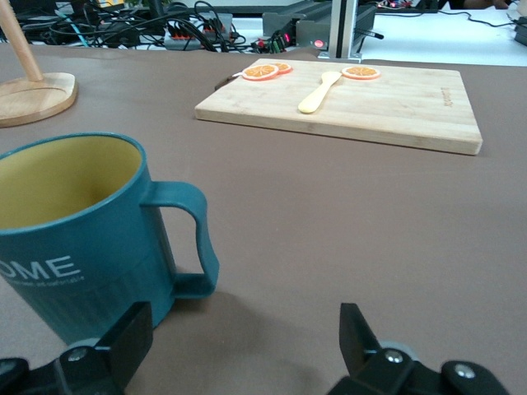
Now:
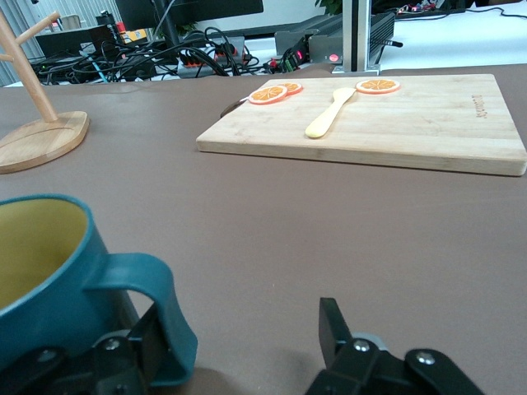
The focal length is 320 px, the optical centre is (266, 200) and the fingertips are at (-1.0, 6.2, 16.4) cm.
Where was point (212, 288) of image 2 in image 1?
[223, 230]
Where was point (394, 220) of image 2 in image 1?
[376, 184]
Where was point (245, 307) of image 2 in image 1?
[254, 245]
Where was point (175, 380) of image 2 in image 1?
[198, 294]
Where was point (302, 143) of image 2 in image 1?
[295, 117]
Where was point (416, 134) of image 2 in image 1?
[394, 116]
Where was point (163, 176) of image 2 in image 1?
[164, 139]
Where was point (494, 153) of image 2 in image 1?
[457, 135]
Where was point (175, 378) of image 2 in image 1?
[199, 293]
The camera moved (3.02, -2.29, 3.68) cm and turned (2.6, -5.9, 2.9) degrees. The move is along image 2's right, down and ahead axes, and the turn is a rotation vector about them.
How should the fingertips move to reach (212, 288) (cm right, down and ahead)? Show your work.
In image 1: (223, 230)
Lens distortion: small
With the camera's turn undone = (223, 230) rotated by (-2.6, 5.9, -2.9) degrees = (258, 246)
Shift in x = 258 - 212 = 46 px
Pixels from centre = 258 - 266 = -8 px
Depth = (focal length * move right - pixels from centre * move ahead) / shift = (320 * 3.02 - (-8) * 3.68) / 46 = (966.4 - (-29.44)) / 46 = 995.84 / 46 = 21.6 cm
Right of the camera = (x - centre x) * depth / focal length = (212 - 266) * 21.6 / 320 = -3.6 cm
Down from the camera = (y - centre y) * depth / focal length = (288 - 200) * 21.6 / 320 = 5.9 cm
Offset = (right, down, depth) - fingertips = (-3.6, 5.9, 21.6) - (-1.0, 6.2, 16.4) = (-2.6, -0.3, 5.2) cm
Between the fingers? no
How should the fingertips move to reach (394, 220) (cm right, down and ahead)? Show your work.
In image 1: (376, 184)
Lens distortion: small
With the camera's turn undone = (376, 184) rotated by (-2.6, 5.9, -2.9) degrees = (413, 192)
Shift in y = 192 - 220 = -28 px
Pixels from centre = 192 - 200 = -8 px
Depth = (focal length * move down - pixels from centre * move ahead) / shift = (320 * (-2.29) - (-8) * 3.68) / (-28) = (-732.8 - (-29.44)) / (-28) = -703.36 / (-28) = 25.1 cm
Right of the camera ~ 10.2 cm
Down from the camera ~ 1.5 cm
Offset = (right, down, depth) - fingertips = (10.2, 1.5, 25.1) - (-1.0, 6.2, 16.4) = (11.2, -4.7, 8.7) cm
Between the fingers? no
